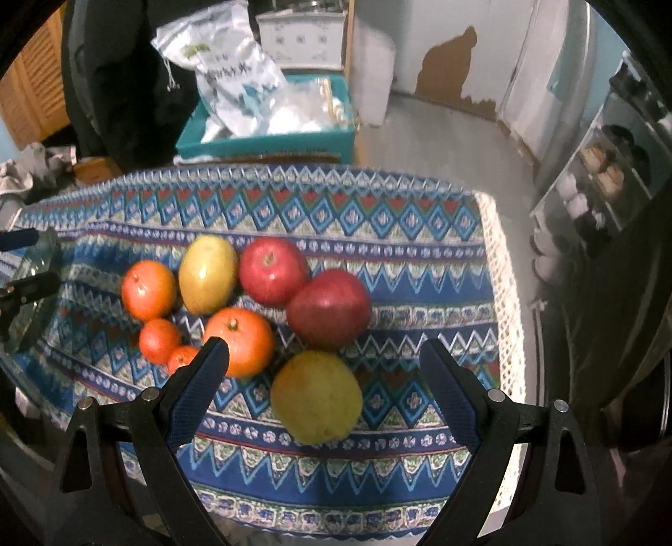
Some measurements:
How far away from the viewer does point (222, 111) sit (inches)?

17.2in

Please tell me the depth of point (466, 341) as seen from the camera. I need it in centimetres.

22.6cm

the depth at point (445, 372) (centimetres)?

8.5cm

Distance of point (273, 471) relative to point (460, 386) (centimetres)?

19.0cm

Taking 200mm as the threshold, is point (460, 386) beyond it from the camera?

No

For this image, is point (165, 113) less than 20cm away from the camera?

No

